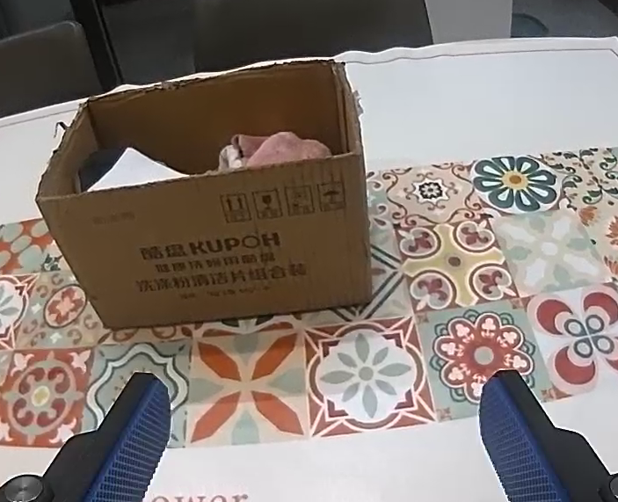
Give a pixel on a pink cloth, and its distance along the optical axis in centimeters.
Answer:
(277, 148), 43.9 centimeters

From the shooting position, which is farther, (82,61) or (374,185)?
(82,61)

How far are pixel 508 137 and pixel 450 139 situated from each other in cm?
6.9

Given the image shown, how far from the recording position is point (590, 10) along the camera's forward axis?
2.62 metres

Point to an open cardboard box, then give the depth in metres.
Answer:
[218, 246], 0.386 metres

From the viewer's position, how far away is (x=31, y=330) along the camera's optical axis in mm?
473

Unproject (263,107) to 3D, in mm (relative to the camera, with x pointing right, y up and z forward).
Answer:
(-41, 127, 469)

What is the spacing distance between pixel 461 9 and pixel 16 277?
4.916ft

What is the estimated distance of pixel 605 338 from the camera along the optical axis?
38.9 cm

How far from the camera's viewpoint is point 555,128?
59.4 centimetres

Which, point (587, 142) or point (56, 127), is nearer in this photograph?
point (587, 142)

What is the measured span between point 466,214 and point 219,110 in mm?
252

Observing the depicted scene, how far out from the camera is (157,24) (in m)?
2.98

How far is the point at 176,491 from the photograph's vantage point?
351 millimetres

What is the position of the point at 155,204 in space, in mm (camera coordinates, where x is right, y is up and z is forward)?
(-103, 31, 355)

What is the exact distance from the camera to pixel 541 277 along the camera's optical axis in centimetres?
44.3

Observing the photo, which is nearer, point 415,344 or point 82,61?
point 415,344

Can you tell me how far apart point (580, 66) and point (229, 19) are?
54.9cm

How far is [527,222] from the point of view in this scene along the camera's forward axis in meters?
0.49
